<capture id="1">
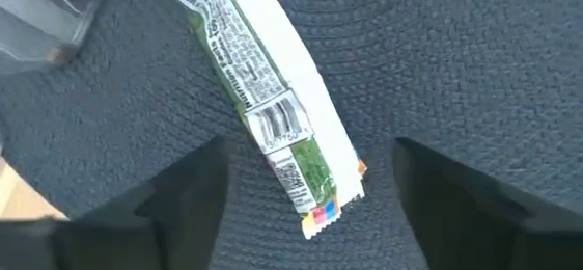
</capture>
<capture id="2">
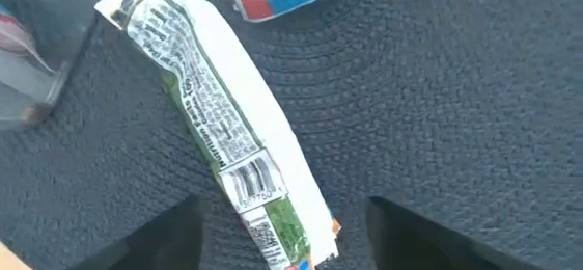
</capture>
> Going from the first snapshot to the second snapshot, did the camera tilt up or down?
Up.
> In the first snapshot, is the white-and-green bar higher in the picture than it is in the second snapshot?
Yes.
